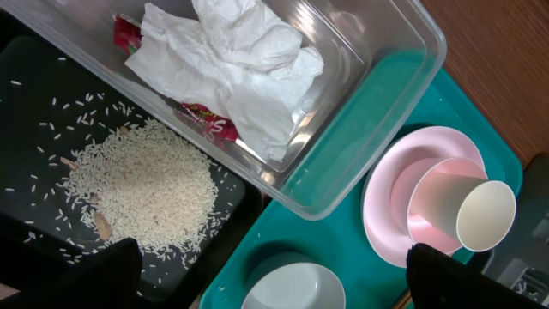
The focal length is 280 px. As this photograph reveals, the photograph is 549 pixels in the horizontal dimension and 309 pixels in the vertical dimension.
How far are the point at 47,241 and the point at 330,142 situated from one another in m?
0.29

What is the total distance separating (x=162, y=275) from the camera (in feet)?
0.99

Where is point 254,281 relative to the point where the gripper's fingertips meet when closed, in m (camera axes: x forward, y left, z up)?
(0.204, 0.022, -0.102)

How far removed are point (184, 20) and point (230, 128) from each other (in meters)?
0.10

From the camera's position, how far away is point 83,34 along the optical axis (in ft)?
0.76

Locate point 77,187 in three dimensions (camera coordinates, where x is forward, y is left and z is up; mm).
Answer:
(261, 187, -30)

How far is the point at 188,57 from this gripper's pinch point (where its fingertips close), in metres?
0.18

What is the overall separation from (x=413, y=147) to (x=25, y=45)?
1.344 feet

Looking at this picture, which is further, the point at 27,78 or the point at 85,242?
the point at 85,242

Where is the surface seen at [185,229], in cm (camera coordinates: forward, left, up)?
(29.5, 9.5, -7.9)

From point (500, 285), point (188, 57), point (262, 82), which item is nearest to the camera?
point (500, 285)

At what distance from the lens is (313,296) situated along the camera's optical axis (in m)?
0.35

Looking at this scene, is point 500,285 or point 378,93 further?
point 378,93

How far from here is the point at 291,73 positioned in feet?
0.88

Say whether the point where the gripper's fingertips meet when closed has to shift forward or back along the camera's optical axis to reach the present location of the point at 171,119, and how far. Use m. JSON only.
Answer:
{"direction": "forward", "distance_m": 0.091}

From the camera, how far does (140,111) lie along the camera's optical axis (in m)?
0.27

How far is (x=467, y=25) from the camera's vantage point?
1.143 ft

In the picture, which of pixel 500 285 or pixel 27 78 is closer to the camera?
pixel 500 285

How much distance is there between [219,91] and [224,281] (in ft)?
0.70

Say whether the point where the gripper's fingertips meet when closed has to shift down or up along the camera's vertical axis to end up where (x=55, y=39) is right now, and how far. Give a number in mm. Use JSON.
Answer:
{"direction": "up", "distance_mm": 97}

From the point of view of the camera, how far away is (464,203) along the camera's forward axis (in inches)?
10.74

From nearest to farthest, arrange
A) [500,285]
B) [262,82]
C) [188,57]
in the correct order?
[500,285] → [188,57] → [262,82]

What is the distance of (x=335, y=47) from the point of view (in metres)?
0.30

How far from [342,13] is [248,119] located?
0.501 feet

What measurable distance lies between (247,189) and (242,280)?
11.2 centimetres

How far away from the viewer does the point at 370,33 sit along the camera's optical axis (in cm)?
29.6

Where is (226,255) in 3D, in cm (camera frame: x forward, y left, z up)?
(30.4, 5.3, -10.9)
